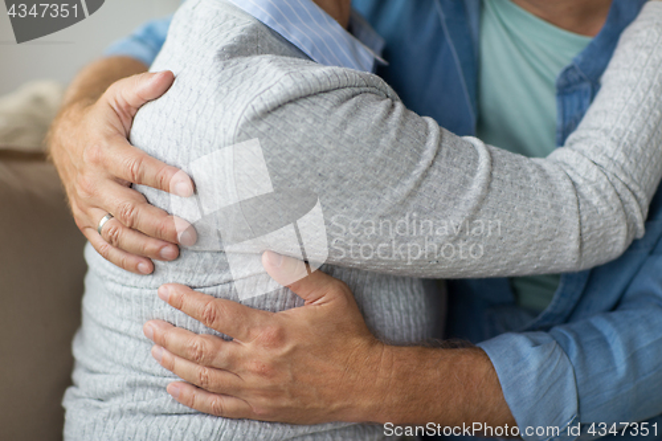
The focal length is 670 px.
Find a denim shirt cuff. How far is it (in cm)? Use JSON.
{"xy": [536, 384], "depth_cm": 57.3}
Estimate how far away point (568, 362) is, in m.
0.589
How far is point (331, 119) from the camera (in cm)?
45.4
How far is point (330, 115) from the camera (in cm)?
45.4
